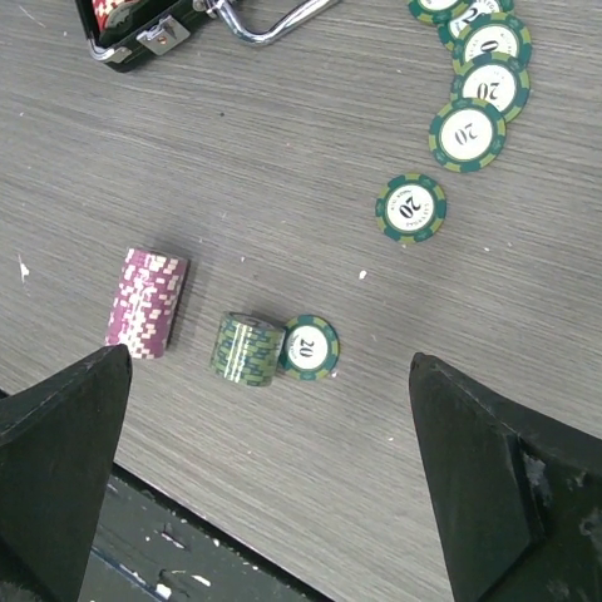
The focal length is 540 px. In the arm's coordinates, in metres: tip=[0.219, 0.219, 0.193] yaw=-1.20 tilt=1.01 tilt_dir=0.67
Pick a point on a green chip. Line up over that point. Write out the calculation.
Green chip: at (411, 203)
Going straight down, the gripper lands at: (403, 350)
Error right in the picture ≈ 0.007 m
Error up in the picture ≈ 0.083 m
Picture right, in the arm's axes = (cos(yaw), sin(yaw)) = (cos(-1.20), sin(-1.20)) = (0.362, -0.932)
Picture up, in the arm's axes = (-sin(yaw), cos(yaw)) = (0.932, 0.362)
Move = error right * picture right + error up * picture up = 0.007 * (0.362, -0.932) + 0.083 * (0.932, 0.362) = (0.080, 0.024) m
Target = tip + move = (0.219, 0.219) + (0.080, 0.024) = (0.299, 0.243) m
Length of the move = sqrt(0.080^2 + 0.024^2) = 0.084 m
Lined up before the move (within 0.02 m)? 0.084 >= 0.02, so no
